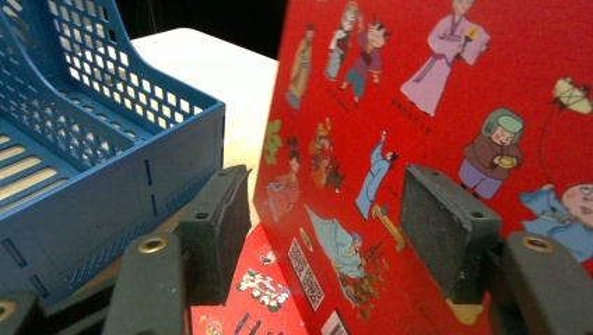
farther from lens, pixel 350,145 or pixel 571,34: Pixel 350,145.
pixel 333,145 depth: 16.4 centimetres.
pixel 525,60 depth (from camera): 8.6 centimetres.
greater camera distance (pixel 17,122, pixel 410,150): Pixel 17,122.
